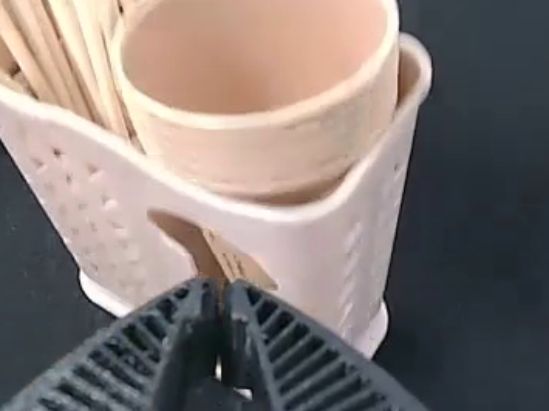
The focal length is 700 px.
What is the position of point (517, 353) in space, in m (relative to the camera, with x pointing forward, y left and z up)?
(0.312, -0.108, -0.065)

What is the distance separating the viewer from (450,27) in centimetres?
42.6

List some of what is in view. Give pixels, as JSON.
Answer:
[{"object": "basket", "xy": [87, 213]}]

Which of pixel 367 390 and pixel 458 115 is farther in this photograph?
pixel 458 115

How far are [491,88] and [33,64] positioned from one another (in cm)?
26.3

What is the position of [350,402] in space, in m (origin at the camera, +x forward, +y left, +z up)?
(0.094, -0.010, -0.026)

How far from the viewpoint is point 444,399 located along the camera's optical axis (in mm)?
302

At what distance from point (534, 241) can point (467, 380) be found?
8.1 cm

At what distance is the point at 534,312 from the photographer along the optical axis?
12.66 inches

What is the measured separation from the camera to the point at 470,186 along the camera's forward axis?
0.361m

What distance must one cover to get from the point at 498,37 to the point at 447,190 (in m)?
0.120

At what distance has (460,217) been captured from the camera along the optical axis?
1.152ft

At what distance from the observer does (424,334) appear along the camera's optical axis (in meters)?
0.318

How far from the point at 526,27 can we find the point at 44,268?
312mm

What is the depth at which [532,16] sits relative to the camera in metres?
0.428

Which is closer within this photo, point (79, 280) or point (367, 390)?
point (367, 390)

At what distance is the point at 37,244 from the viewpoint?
0.355 metres
